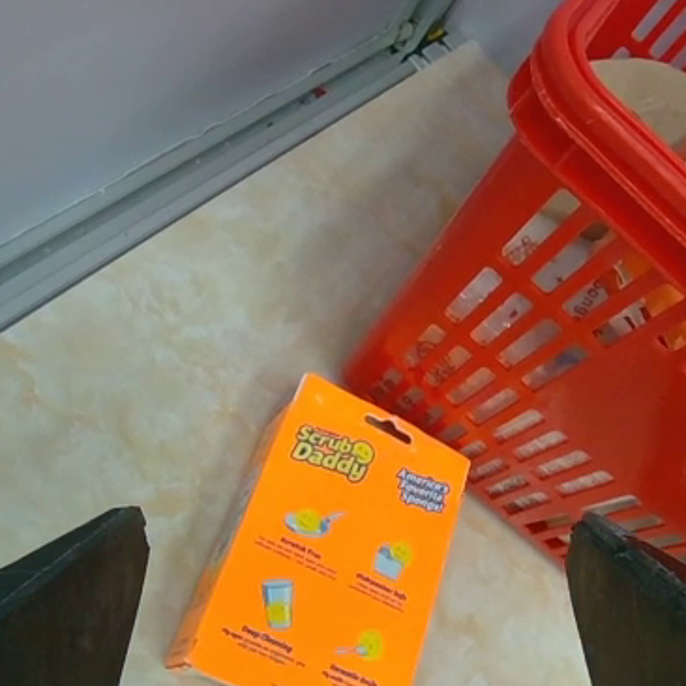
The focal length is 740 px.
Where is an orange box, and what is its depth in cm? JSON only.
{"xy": [328, 550], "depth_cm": 33.4}
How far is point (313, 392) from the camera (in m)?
0.360
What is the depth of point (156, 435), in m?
0.363
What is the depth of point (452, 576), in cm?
40.7
